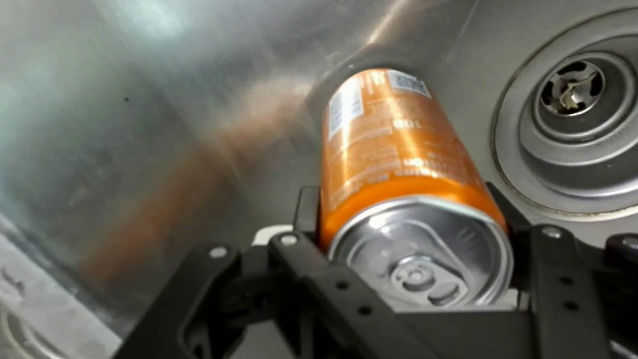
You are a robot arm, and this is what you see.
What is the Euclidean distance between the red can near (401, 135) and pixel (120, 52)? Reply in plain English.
Roughly 5 inches.
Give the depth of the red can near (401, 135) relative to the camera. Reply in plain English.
Maybe 6 inches.
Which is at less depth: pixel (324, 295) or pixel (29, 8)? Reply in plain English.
Should be pixel (324, 295).
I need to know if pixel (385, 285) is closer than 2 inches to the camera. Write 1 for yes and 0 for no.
0
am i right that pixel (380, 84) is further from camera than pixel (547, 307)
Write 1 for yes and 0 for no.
1
